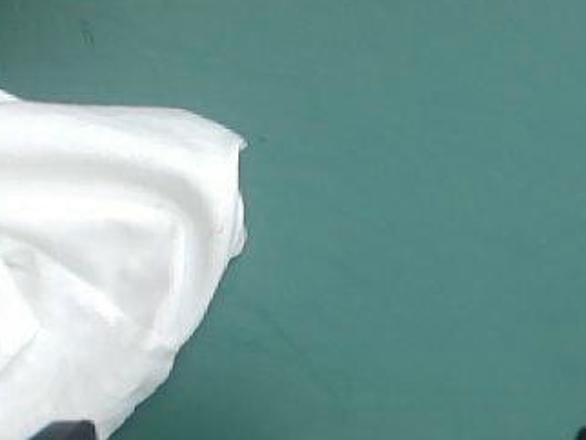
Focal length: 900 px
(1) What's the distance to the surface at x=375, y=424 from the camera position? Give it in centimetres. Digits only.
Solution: 33.7
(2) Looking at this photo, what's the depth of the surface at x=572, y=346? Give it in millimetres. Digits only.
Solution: 353
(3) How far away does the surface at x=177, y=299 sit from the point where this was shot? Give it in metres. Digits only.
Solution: 0.322
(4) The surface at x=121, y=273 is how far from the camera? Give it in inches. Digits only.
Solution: 12.7
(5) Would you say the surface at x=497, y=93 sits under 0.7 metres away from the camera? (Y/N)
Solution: Y.
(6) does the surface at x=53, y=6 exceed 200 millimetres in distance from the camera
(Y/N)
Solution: Y.
